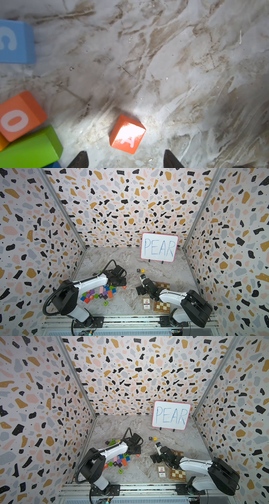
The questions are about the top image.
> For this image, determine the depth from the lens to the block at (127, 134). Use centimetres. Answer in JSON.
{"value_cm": 12.8}
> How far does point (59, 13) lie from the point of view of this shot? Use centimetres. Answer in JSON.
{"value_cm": 10.6}
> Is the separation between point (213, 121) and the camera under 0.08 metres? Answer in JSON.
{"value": false}
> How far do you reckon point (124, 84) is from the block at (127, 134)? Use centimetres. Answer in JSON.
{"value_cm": 4.9}
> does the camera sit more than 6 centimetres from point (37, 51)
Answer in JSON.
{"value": true}
